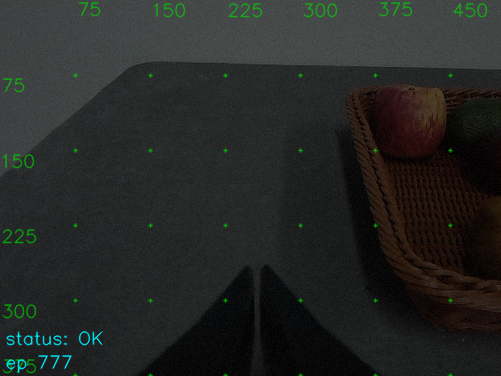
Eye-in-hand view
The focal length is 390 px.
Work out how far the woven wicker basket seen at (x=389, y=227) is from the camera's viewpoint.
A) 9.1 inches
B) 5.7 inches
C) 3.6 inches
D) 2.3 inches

A

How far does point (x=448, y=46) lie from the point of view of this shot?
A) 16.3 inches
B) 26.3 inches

B

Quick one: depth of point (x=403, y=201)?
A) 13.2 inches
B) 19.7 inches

A

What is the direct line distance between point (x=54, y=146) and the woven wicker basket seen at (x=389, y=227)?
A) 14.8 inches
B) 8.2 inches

A

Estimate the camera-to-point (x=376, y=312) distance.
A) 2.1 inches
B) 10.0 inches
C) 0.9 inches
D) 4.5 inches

B

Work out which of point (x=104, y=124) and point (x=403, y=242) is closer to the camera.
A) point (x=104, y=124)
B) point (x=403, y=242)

B

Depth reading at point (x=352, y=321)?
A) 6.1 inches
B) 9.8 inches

B

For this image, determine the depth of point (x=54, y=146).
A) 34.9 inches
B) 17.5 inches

B

